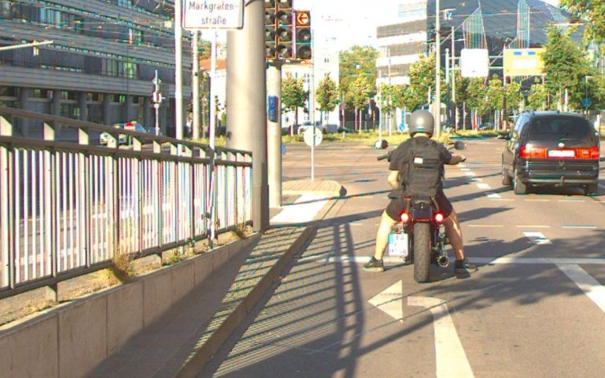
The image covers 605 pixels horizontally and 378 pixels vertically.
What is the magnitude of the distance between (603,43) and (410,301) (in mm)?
65774

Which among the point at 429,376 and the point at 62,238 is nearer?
the point at 62,238

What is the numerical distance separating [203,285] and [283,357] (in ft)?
7.99

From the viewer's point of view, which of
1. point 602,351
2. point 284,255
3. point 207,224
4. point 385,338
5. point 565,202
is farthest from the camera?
point 565,202

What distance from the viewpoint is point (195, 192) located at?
1089 centimetres

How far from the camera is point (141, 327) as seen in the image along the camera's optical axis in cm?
796

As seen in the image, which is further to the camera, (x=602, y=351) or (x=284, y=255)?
(x=284, y=255)

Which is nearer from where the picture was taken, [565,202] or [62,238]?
[62,238]

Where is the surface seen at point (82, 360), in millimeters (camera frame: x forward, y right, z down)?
(6571, -1151, 860)

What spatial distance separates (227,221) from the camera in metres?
12.9

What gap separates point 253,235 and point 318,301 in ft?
12.5

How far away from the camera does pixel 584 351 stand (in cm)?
796

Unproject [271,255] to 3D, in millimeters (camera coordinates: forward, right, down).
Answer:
(12364, -304, 644)

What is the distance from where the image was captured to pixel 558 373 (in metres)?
7.22

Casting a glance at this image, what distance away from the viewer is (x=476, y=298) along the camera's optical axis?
10.4m

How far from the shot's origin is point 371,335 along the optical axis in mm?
8534

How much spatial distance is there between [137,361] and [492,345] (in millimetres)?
2509

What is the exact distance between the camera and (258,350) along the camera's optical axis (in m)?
8.02

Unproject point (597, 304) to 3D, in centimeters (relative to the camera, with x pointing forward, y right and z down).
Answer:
(989, 246, 92)

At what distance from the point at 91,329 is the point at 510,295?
475 centimetres

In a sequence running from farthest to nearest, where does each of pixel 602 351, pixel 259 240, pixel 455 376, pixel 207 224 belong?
pixel 259 240 > pixel 207 224 > pixel 602 351 > pixel 455 376

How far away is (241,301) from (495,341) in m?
2.08

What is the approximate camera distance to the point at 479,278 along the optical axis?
11.5 m
